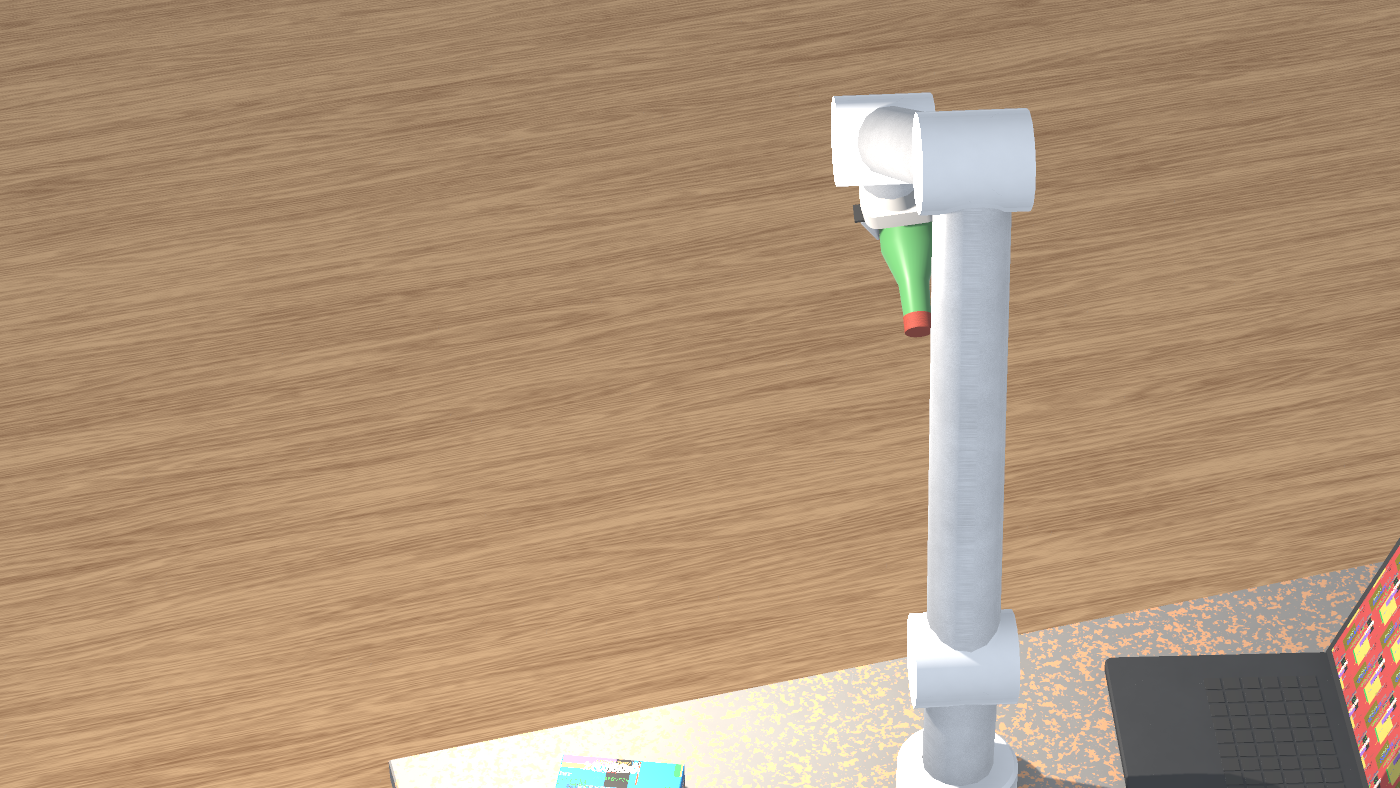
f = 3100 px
How far away does the point at [874, 123] sit from the point where this was shot (meters)? Number only.
Answer:
2.92
Compute the depth difference, the point at [61, 344] minus the point at [957, 362]. Answer in meters. Number only.
Answer:
2.21
Depth-wise, which is further back, the point at [1213, 723] or the point at [1130, 153]?
Answer:
point at [1130, 153]
I'm checking: the point at [318, 269] further than 2.5 meters from the camera?
Answer:
yes
Is the point at [1186, 587] more distant from the camera than 6 meters?
Answer:
no
Estimate the real-world distance between the point at [957, 362] and the point at [1213, 723]. Answer in meters. Number only.
Answer:
0.55
Measure the straight-line distance from the point at [1130, 153] to the point at [318, 269]. Answer in meters. Number only.
Answer:
1.40
